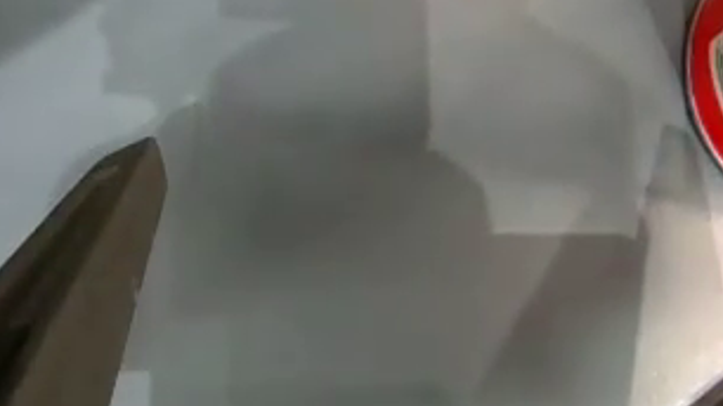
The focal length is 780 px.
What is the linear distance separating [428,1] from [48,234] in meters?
0.092

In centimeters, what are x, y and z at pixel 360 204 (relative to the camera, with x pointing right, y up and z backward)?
(0.0, 0.0, -15.4)

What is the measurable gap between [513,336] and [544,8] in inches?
2.68

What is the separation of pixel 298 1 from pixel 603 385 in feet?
0.322

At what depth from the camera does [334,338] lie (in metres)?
0.149

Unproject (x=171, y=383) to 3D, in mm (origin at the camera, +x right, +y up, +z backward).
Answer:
(-36, -34, -149)

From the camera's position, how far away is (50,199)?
157 mm

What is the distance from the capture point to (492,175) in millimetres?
154

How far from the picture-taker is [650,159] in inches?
6.02

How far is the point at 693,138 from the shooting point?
0.503 ft

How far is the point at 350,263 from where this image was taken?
5.98 inches

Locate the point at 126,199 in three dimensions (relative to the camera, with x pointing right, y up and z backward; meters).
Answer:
(-0.033, 0.000, -0.112)

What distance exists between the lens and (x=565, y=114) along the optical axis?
155 mm

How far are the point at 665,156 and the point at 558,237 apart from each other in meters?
0.028

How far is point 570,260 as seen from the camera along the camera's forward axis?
0.150 metres

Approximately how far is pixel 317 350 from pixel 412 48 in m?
0.064

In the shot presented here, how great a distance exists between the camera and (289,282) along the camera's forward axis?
15.2cm

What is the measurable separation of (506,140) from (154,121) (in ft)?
0.232
